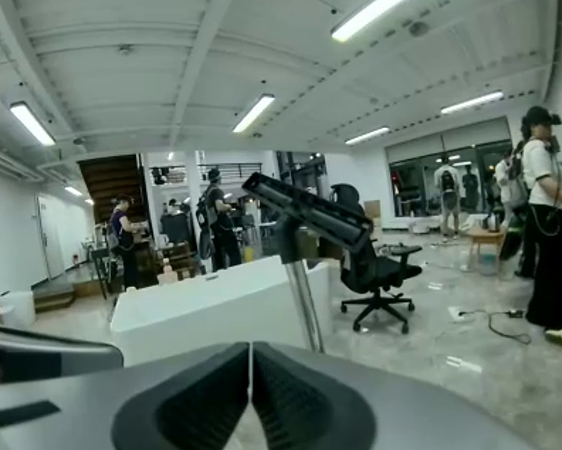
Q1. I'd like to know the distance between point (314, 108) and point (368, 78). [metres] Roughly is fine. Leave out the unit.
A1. 1.17

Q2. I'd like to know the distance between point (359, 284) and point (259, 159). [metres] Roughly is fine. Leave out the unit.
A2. 4.45

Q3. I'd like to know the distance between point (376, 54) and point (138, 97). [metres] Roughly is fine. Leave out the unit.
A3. 3.15

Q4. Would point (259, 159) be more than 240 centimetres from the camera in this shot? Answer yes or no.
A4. Yes

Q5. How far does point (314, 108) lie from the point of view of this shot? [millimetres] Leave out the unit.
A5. 3823

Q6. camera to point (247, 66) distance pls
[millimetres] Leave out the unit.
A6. 2314

